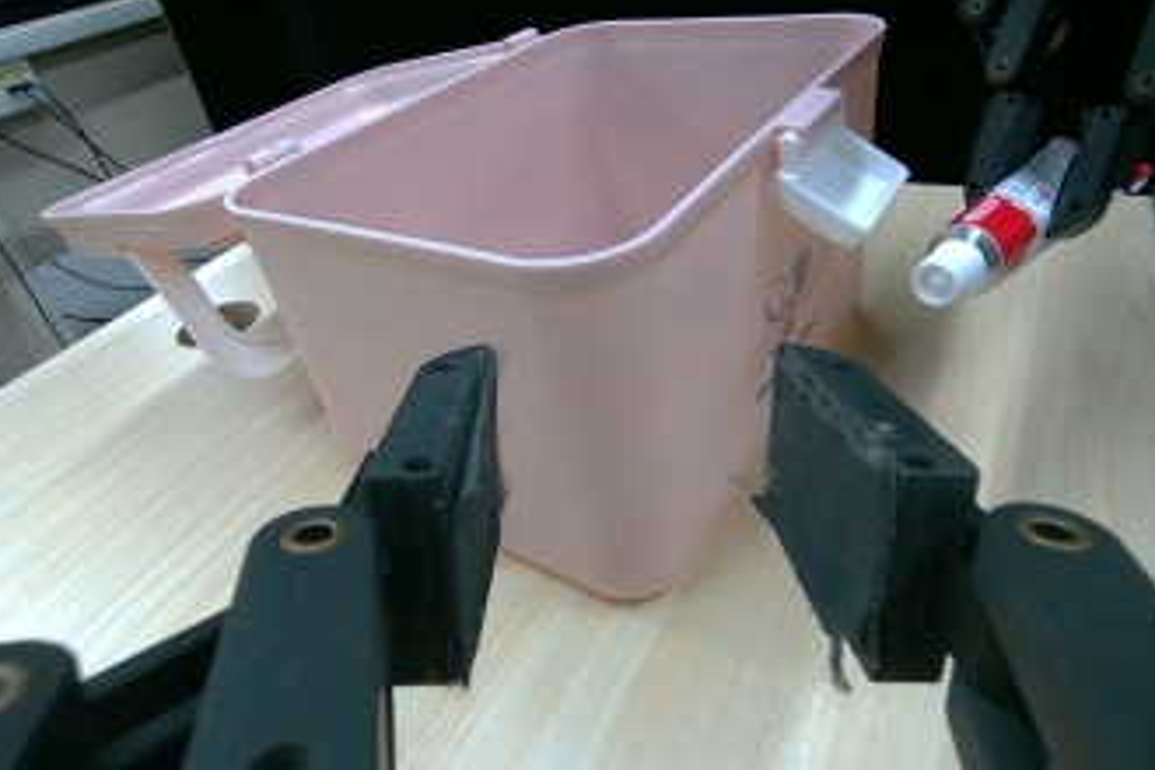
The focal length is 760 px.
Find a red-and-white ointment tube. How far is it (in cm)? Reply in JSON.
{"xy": [985, 246], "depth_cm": 20.7}
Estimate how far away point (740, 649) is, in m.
0.225
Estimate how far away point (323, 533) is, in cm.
7.1
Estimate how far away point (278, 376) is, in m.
0.389
